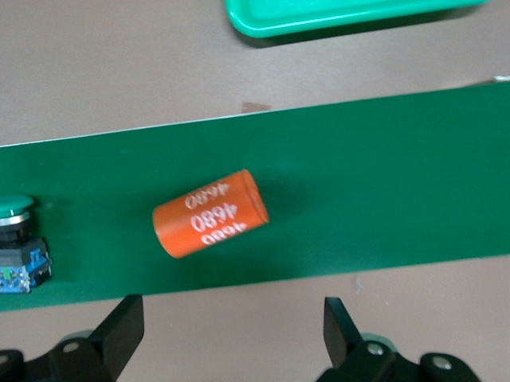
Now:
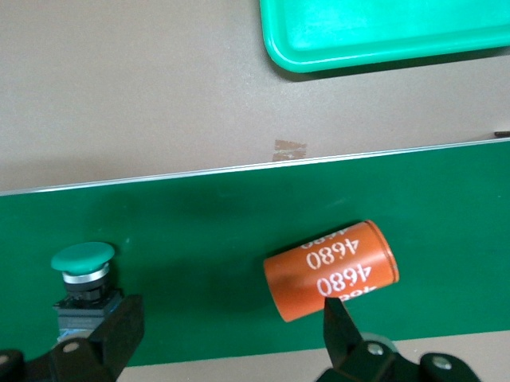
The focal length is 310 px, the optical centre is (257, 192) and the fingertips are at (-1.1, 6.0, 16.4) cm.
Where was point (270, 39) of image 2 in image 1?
[231, 8]
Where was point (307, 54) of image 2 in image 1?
[267, 21]
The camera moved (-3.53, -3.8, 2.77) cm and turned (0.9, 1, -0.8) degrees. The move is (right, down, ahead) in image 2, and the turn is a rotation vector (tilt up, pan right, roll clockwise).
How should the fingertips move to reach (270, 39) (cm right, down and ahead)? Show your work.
Same point in image 1: (231, 8)
Lens distortion: small
Corrected for the turn = (231, 8) rotated by (-0.9, -1, 0.8) degrees = (228, 14)
Parallax in x = 228 - 270 = -42 px
Pixels from centre = 228 - 257 = -29 px
Depth = (focal length × move right - pixels from centre × move ahead) / parallax = (310 × (-3.53) - (-29) × 2.77) / (-42) = (-1094.3 - (-80.33)) / (-42) = -1013.97 / (-42) = 24.1 cm
Right of the camera ≈ 1.1 cm
Down from the camera ≈ -12.1 cm
From the fingertips = (right, down, depth) - fingertips = (1.1, -12.1, 24.1) - (-1.1, 6.0, 16.4) = (2.2, -18.1, 7.7) cm
Between the fingers? no
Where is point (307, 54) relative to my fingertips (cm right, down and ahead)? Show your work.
Same point in image 1: (267, 21)
Lens distortion: small
Corrected for the turn = (267, 21) rotated by (-0.9, -1, 0.8) degrees = (264, 27)
Parallax in x = 264 - 307 = -43 px
Pixels from centre = 264 - 257 = 7 px
Depth = (focal length × move right - pixels from centre × move ahead) / parallax = (310 × (-3.53) - 7 × 2.77) / (-43) = (-1094.3 - 19.39) / (-43) = -1113.69 / (-43) = 25.9 cm
Right of the camera = (x - centre x) × depth / focal length = (307 - 257) × 25.9 / 310 = 4.2 cm
Down from the camera = (y - centre y) × depth / focal length = (54 - 192) × 25.9 / 310 = -11.5 cm
From the fingertips = (right, down, depth) - fingertips = (4.2, -11.5, 25.9) - (-1.1, 6.0, 16.4) = (5.3, -17.5, 9.5) cm
Between the fingers? no
